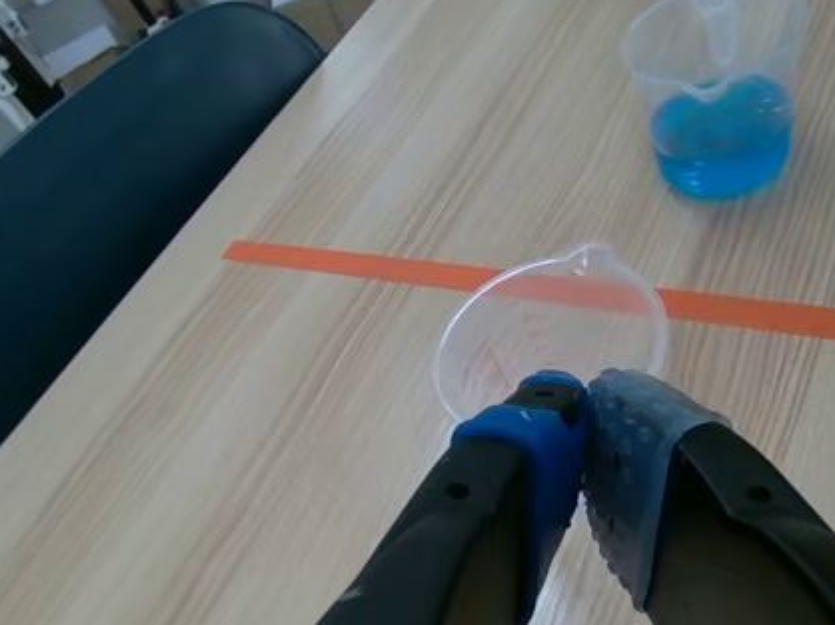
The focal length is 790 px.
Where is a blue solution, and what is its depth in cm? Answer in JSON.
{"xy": [724, 148], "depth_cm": 41.3}
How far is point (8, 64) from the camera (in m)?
1.577
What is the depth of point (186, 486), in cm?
43.6
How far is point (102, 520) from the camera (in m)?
0.439
